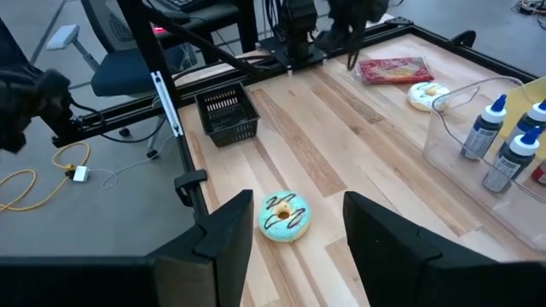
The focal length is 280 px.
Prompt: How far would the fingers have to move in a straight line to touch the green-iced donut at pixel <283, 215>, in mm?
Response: 324 mm

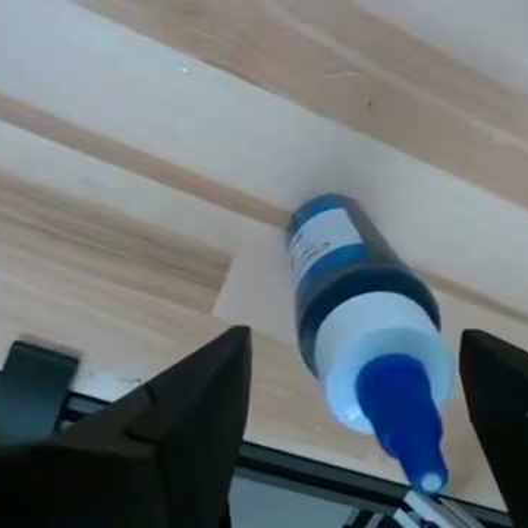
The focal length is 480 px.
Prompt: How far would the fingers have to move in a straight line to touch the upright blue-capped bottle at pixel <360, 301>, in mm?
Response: 15 mm

